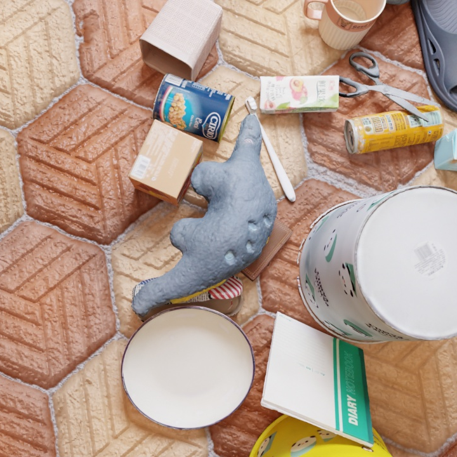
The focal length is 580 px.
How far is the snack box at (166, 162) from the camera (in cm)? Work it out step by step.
Edges: (181, 131), (152, 195)
Real span across the line of sight ≈ 10.5 cm
Span in pixels = √((181 - 152)² + (195 - 131)²) = 70 px
Distance = focal length · real span / span in pixels = 580 · 10.5 / 70 = 87.0 cm
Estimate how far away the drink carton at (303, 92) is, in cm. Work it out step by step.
Edges: (259, 95), (338, 93)
Real span across the line of sight ≈ 12.3 cm
Span in pixels = √((338 - 259)² + (95 - 93)²) = 79 px
Distance = focal length · real span / span in pixels = 580 · 12.3 / 79 = 90.3 cm
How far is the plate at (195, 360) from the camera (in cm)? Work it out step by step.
Edges: (121, 367), (254, 367)
Real span across the line of sight ≈ 19.4 cm
Span in pixels = 254 - 121 = 133 px
Distance = focal length · real span / span in pixels = 580 · 19.4 / 133 = 84.6 cm
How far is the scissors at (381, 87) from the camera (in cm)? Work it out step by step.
Edges: (339, 77), (437, 105)
Real span across the line of sight ≈ 16.0 cm
Span in pixels = √((437 - 339)² + (105 - 77)²) = 102 px
Distance = focal length · real span / span in pixels = 580 · 16.0 / 102 = 91.0 cm
